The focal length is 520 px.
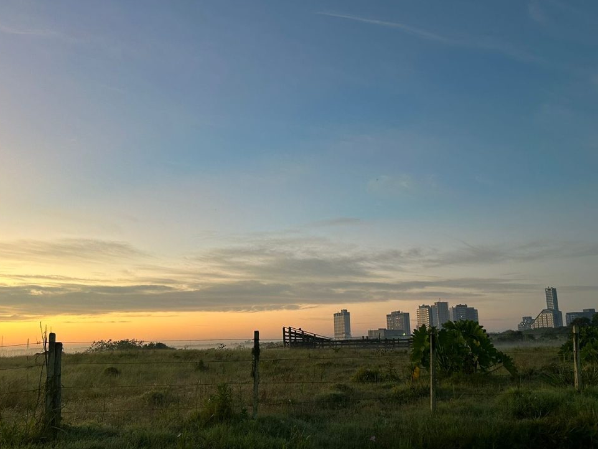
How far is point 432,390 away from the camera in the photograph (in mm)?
9346

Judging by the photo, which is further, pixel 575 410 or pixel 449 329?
pixel 449 329

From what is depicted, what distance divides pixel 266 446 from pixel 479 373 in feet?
30.2

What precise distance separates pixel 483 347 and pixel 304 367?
7.85 meters

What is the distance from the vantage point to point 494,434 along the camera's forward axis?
7.42m

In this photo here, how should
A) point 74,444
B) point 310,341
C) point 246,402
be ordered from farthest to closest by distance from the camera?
1. point 310,341
2. point 246,402
3. point 74,444

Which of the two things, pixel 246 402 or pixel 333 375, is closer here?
pixel 246 402

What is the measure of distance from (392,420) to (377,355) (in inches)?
774

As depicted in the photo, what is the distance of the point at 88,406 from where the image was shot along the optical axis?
38.0 ft

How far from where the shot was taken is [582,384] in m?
11.5

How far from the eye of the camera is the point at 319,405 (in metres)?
10.7

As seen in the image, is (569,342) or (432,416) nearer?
(432,416)

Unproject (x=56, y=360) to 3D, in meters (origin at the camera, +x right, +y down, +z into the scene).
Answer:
(-3.78, 2.13, 8.17)

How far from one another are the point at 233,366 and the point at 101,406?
30.8 feet

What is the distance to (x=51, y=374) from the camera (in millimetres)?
8148

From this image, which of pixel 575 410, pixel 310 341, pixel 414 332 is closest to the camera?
pixel 575 410

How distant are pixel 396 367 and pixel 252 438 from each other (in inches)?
538

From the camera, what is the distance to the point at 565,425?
7734 millimetres

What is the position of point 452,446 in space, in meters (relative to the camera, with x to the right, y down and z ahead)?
(2.16, 3.12, 7.17)

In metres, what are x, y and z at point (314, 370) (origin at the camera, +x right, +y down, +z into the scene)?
(0.57, 5.30, 18.67)

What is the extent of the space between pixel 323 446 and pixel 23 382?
1203cm

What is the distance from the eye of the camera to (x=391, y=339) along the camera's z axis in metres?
44.2

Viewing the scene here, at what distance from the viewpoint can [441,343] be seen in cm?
1472
